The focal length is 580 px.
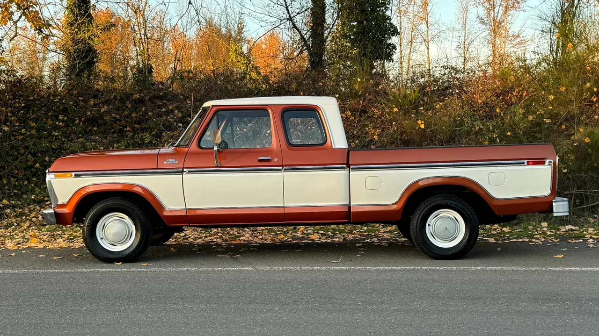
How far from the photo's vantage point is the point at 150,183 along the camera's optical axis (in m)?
7.08

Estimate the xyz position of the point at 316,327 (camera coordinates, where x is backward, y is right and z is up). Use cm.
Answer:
(-449, 13, -124)

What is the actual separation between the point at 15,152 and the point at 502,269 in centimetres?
1140

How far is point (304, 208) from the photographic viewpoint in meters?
7.12

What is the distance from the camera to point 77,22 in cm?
1521

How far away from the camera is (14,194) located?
12.8 meters

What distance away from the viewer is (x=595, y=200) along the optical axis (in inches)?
424

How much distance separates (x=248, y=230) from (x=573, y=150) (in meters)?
6.82

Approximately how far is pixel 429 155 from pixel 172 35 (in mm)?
10912

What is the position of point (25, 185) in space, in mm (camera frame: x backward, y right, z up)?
(-12992, -6127, -398)

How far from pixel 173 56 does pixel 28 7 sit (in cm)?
717

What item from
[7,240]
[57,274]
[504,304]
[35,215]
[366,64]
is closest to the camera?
[504,304]

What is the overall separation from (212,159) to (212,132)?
1.15 feet

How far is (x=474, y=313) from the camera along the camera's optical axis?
15.8 ft

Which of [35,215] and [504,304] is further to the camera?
[35,215]

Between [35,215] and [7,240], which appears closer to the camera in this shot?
[7,240]

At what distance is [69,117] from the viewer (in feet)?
48.7

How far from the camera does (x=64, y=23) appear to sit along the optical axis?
51.5 feet

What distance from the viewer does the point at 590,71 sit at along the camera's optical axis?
14273 millimetres

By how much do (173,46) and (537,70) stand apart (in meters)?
10.5

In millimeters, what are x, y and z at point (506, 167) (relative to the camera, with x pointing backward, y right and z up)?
(-6938, 2473, 11)

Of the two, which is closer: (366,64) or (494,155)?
(494,155)

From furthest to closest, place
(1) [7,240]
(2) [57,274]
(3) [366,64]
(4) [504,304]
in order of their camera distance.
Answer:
(3) [366,64], (1) [7,240], (2) [57,274], (4) [504,304]
